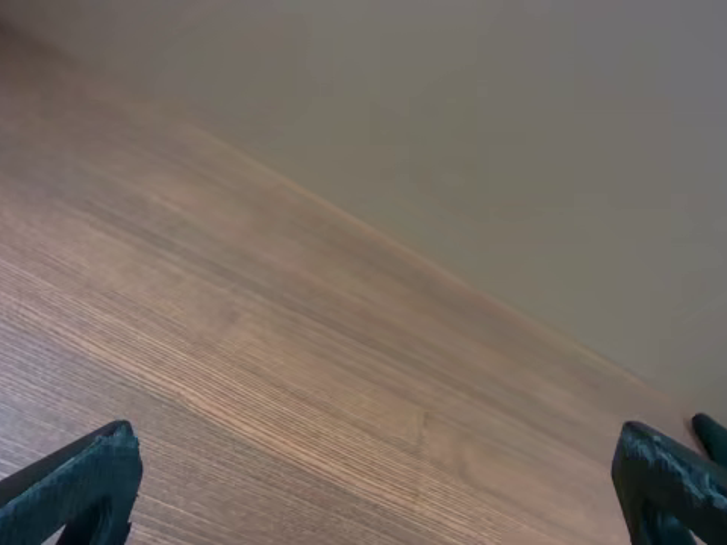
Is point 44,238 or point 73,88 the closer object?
point 44,238

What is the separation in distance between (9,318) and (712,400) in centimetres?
80.0

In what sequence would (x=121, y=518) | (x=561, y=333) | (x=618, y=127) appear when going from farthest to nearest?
(x=561, y=333) → (x=618, y=127) → (x=121, y=518)

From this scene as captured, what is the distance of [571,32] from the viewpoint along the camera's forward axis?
0.480m

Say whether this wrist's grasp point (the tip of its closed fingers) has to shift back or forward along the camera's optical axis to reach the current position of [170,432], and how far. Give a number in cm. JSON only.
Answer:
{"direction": "forward", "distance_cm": 17.4}

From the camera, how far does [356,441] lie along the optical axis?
1.078 ft

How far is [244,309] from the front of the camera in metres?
0.379

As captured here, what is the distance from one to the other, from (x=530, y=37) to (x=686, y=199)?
0.254 m

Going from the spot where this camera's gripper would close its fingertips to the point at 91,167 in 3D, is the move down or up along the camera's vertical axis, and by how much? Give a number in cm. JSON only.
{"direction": "up", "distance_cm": 12.5}

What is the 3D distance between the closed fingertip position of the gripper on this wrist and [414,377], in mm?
328

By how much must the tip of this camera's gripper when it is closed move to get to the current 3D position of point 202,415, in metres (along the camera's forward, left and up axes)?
(0.191, 0.096, -0.049)

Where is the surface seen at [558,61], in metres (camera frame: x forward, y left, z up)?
(0.494, -0.200, 0.217)

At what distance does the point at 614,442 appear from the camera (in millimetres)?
496

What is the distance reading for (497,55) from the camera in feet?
1.650

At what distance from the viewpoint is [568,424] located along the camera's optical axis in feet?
1.566

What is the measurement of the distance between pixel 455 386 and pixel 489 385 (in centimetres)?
5.0

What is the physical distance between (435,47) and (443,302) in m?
0.273

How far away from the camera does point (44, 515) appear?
0.071 meters

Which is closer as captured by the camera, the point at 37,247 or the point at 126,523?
the point at 126,523

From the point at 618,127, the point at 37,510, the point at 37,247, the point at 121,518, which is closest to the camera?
the point at 37,510

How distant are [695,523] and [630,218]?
22.29 inches

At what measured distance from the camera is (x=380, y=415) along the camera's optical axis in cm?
36.0

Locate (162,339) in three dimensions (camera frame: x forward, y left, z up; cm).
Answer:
(31.7, 12.8, -4.3)

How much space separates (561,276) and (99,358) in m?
0.521

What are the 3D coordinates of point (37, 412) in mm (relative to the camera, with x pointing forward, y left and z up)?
(244, 159, -68)

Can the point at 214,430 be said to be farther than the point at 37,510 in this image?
Yes

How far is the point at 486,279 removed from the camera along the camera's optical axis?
636 millimetres
